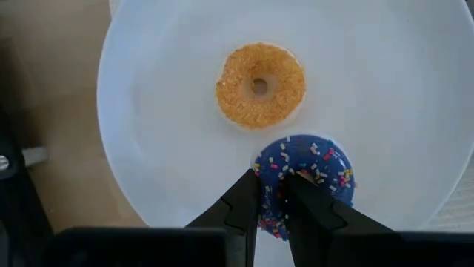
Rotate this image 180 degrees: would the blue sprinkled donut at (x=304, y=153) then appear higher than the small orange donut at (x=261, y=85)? yes
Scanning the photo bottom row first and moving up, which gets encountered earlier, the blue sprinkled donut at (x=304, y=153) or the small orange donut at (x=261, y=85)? the blue sprinkled donut
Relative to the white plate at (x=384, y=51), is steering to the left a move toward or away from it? away from
